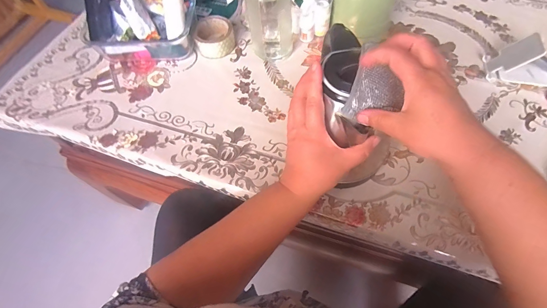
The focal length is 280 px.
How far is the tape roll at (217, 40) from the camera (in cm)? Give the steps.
Opposite edges: (214, 15), (214, 59)
Actual span ≈ 9.5 cm
Span in pixels = 59 - 15 = 44 px
Distance = focal length × actual span / span in pixels = 280 × 9.5 / 44 = 60.5 cm
